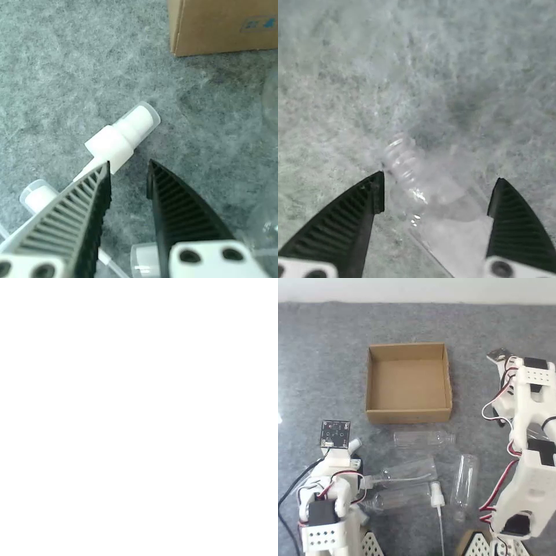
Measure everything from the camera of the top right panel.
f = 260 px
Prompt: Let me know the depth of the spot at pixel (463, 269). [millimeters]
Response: 181 mm

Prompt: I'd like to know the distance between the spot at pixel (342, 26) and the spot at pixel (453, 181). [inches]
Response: 3.8 in

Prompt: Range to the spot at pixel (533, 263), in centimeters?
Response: 8.0 cm

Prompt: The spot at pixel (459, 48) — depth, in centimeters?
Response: 11.4 cm

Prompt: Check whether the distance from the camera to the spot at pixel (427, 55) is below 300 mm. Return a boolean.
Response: True

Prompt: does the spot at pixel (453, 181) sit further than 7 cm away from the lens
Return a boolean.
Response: True

